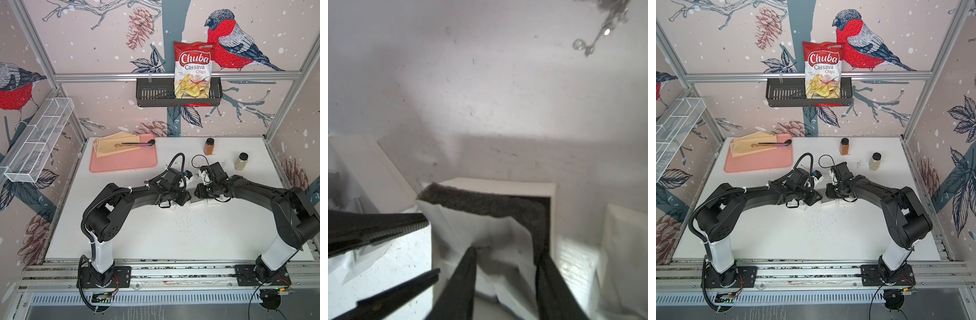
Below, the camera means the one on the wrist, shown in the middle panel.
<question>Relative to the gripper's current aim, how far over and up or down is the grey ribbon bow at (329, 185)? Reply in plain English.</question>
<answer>In the plane at right angles to the fingers, the tool must move to align with the grey ribbon bow at (329, 185) by 122 millimeters left and 8 millimeters up.</answer>
